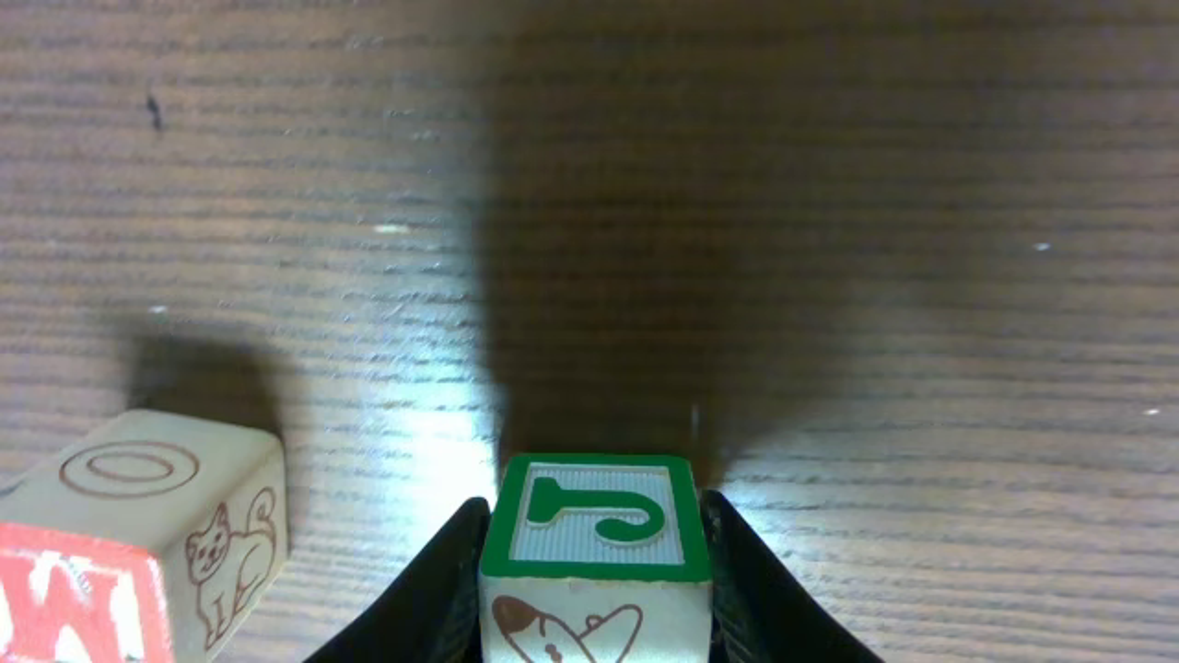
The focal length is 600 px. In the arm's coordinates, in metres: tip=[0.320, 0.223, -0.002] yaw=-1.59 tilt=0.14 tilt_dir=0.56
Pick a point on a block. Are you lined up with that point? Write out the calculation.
Block: pixel (595, 571)
Spot straight below the gripper: (582, 548)
Gap right in the picture ≈ 0.004 m
Gap up in the picture ≈ 0.012 m, ignoring height (the point only appears below the landing spot because of the viewpoint)
Picture right, in the arm's axes = (cos(yaw), sin(yaw)) = (cos(-1.59), sin(-1.59)) = (-0.019, -1.000)
Picture up, in the arm's axes = (-sin(yaw), cos(yaw)) = (1.000, -0.019)
Move = gap right * picture right + gap up * picture up = 0.004 * (-0.019, -1.000) + 0.012 * (1.000, -0.019) = (0.012, -0.004) m
Goal = tip + move = (0.320, 0.223) + (0.012, -0.004) = (0.332, 0.219) m
Distance to move = sqrt(0.012^2 + (-0.004)^2) = 0.013 m
Lined up (within 0.02 m)? 0.013 < 0.02, so yes
